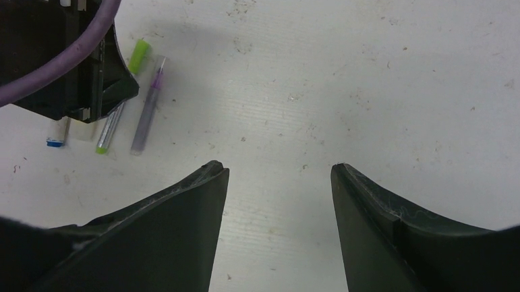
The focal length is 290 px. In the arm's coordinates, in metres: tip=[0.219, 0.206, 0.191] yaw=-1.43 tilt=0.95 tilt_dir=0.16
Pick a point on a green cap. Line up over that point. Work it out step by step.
Green cap: at (139, 50)
Going straight down, the gripper lands at: (282, 158)
Error right in the image ≈ -0.168 m
Error up in the image ≈ 0.125 m
Image right, in the arm's axes = (cos(yaw), sin(yaw)) = (cos(-1.43), sin(-1.43)) = (0.140, -0.990)
Image up, in the arm's axes = (-sin(yaw), cos(yaw)) = (0.990, 0.140)
Move = error right × image right + error up × image up = -0.168 × (0.140, -0.990) + 0.125 × (0.990, 0.140) = (0.100, 0.184) m
Goal = tip + move = (0.219, 0.206) + (0.100, 0.184) = (0.319, 0.390) m
Distance to move = √(0.100² + 0.184²) = 0.209 m
Lined up before moving (within 0.02 m)? 0.209 ≥ 0.02, so no
